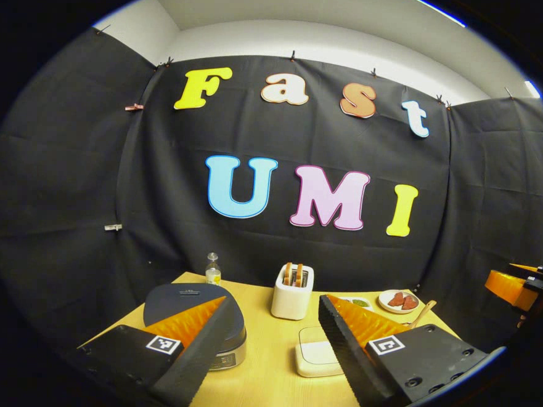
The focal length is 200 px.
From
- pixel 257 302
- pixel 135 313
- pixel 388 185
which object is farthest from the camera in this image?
pixel 388 185

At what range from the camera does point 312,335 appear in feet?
1.585

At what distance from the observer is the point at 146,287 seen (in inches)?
33.34

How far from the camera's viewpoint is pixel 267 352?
398 millimetres

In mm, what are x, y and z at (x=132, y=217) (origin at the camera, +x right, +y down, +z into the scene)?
(-727, 73, 846)

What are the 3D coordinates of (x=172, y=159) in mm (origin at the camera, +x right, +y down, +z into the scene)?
(-489, -248, 864)

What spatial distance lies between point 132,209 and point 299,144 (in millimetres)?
912

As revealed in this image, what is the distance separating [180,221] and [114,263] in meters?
0.501

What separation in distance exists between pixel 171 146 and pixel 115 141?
0.336 meters

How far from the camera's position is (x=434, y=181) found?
74.9 cm

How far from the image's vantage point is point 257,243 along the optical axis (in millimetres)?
861

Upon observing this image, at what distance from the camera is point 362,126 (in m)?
0.797

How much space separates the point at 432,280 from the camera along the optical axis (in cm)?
69.2

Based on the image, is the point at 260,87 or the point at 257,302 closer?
the point at 257,302

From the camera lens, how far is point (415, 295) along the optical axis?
0.703 m

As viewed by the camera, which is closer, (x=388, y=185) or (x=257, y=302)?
(x=257, y=302)

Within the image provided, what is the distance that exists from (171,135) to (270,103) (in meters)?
0.527

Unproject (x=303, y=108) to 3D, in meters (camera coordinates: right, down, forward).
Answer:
(0.148, -0.512, 0.820)

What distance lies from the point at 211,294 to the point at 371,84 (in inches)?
51.22

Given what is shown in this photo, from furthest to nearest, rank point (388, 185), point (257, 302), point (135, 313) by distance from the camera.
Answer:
1. point (388, 185)
2. point (257, 302)
3. point (135, 313)

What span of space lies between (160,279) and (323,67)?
1603 millimetres

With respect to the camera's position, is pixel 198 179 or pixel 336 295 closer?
pixel 336 295

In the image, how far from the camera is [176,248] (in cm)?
87.1
